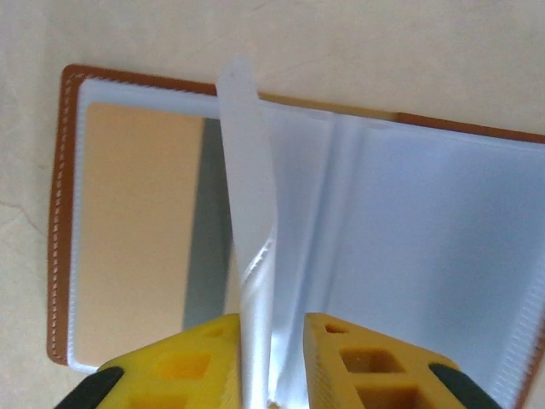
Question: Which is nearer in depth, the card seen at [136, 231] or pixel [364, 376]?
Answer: Pixel [364, 376]

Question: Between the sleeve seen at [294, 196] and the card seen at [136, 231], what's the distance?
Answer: 0.055 meters

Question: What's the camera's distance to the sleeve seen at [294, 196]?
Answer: 0.097 meters

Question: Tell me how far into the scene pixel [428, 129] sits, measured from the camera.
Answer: 0.096 meters

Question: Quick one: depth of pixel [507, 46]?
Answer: 0.092 meters

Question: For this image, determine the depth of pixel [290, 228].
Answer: 0.099 meters

